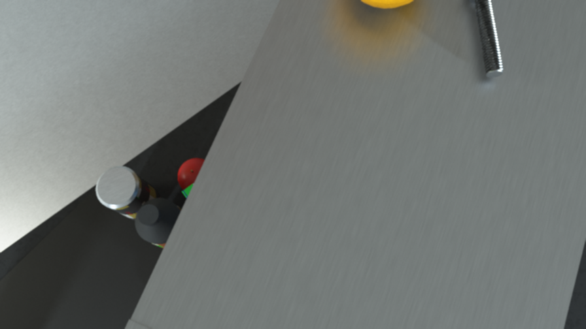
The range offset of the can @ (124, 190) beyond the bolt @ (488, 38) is 44.6 centimeters.
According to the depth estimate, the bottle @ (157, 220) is 71.3 centimeters from the camera.
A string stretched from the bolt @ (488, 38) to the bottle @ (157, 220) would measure 53.9 centimeters.
